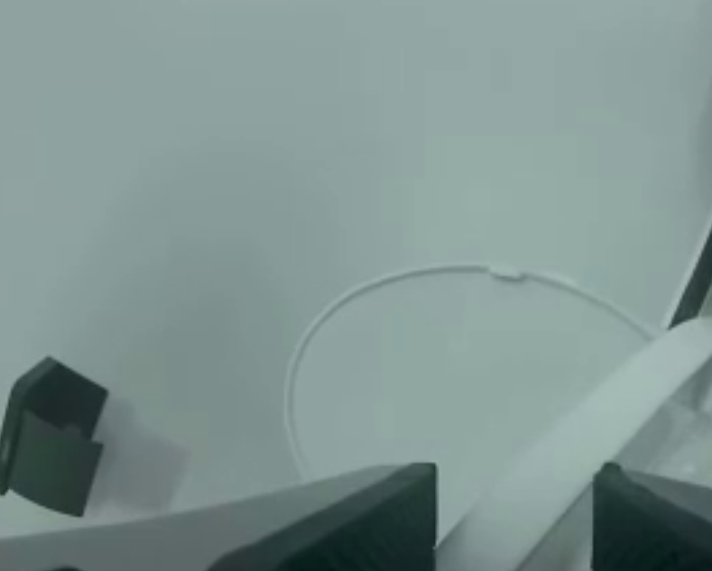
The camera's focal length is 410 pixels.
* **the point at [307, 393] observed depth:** 36.2 centimeters
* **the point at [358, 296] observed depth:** 35.7 centimeters
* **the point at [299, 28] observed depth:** 54.4 centimeters
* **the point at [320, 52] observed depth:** 55.4 centimeters
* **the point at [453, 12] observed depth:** 56.4 centimeters
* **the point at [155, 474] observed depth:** 60.9 centimeters
